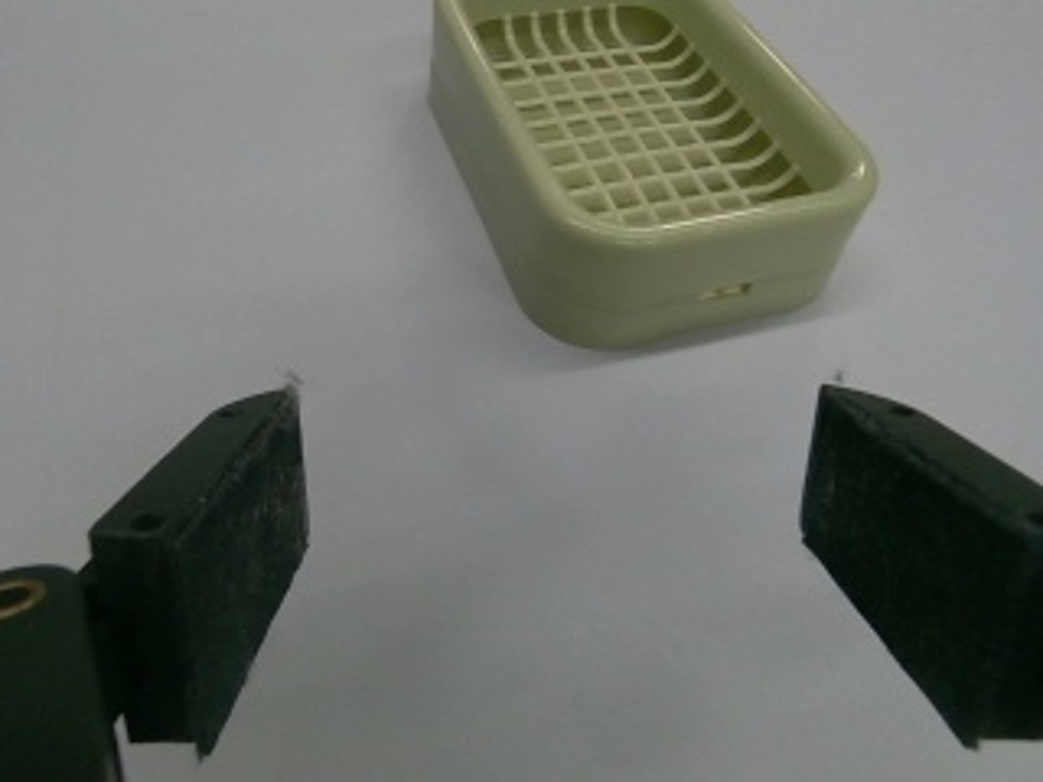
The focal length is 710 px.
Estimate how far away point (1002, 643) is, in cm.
6.6
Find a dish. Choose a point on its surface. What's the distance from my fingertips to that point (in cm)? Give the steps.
Where the fingertips would meet: at (546, 431), depth: about 11.2 cm
Dish: at (646, 154), depth: about 18.5 cm
Forward = object depth - fingertip depth = 18.5 - 11.2 = 7.3 cm
Right of the fingertips: about 3.3 cm
Down from the fingertips: about -6.8 cm
Distance = sqrt(forward^2 + right^2 + down^2) = sqrt(7.3^2 + 3.3^2 + (-6.8)^2) = 10.5 cm
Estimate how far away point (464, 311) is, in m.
0.174
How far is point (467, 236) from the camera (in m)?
0.188
